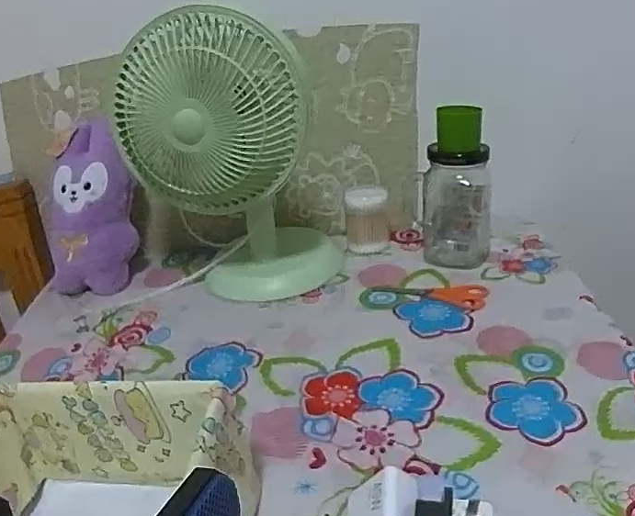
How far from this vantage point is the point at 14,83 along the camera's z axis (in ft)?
2.31

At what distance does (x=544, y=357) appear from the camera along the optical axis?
472 millimetres

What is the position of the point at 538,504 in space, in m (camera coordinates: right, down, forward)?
(0.140, 0.164, 0.327)

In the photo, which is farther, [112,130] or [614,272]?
[614,272]

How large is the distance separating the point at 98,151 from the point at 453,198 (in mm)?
453

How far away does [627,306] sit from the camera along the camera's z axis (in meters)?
0.83

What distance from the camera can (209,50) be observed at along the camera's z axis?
0.50 meters

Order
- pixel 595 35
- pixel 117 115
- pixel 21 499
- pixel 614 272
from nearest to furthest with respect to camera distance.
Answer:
pixel 21 499 → pixel 117 115 → pixel 595 35 → pixel 614 272

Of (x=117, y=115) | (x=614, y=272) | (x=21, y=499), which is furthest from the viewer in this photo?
(x=614, y=272)

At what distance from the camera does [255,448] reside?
419mm

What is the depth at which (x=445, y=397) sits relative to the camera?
44.5 centimetres

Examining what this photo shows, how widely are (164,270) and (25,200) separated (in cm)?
24.4

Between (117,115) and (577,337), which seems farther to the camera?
(117,115)

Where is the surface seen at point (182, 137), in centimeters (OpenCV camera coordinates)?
(-13.2, -11.3, 52.1)

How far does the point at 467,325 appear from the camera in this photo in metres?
0.54

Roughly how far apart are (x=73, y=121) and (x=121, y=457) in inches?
20.74

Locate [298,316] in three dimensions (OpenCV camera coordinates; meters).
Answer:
(-0.021, 0.061, 0.596)

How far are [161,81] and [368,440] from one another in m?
0.38

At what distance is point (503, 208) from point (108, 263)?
1.776ft

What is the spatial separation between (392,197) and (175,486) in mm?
509

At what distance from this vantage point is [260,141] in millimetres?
525

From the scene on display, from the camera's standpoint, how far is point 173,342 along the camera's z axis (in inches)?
22.70

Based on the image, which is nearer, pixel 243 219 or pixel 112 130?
pixel 112 130
